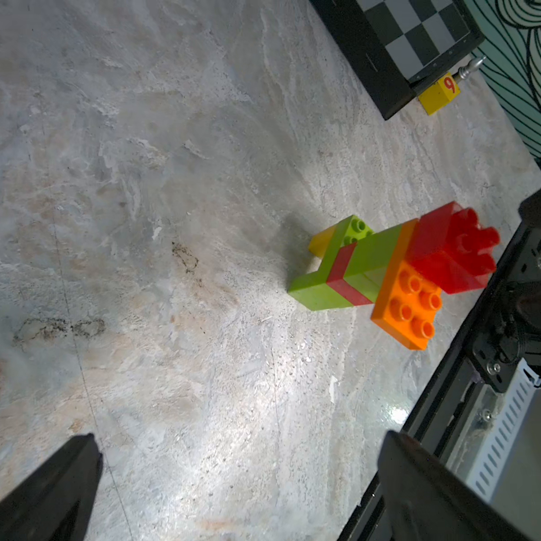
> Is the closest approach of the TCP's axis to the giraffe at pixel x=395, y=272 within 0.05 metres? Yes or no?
no
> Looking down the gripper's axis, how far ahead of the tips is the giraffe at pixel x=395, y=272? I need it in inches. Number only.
4.0
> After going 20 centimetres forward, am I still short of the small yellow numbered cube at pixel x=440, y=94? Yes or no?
yes
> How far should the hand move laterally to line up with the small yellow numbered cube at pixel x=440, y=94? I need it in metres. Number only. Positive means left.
-0.248
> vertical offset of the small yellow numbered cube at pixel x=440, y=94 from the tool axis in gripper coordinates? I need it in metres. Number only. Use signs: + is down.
-0.105
